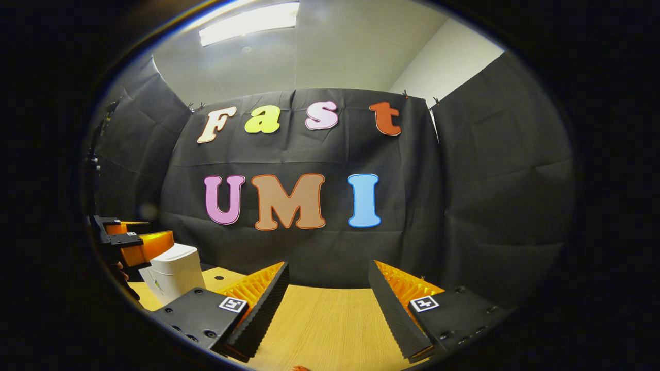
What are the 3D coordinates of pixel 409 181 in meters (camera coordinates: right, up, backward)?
(0.415, 0.115, -0.752)

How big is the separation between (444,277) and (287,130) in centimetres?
125.6

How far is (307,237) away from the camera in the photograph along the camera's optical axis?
2.536ft

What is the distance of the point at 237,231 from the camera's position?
79.2 cm

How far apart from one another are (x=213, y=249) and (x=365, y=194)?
88.1cm

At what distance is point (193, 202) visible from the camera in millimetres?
757

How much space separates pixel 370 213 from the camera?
2.480ft

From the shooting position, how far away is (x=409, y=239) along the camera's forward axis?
0.722m

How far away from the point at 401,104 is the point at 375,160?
1.730 ft

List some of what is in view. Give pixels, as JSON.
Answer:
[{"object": "white desktop bin", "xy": [172, 272]}]

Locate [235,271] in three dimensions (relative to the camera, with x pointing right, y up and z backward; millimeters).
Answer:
(-489, -437, -774)

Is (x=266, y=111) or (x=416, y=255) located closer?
(x=416, y=255)

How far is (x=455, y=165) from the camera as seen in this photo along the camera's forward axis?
66.2cm

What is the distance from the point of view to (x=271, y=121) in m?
0.862

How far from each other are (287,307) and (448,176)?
102.3 cm

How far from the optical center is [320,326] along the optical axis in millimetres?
395
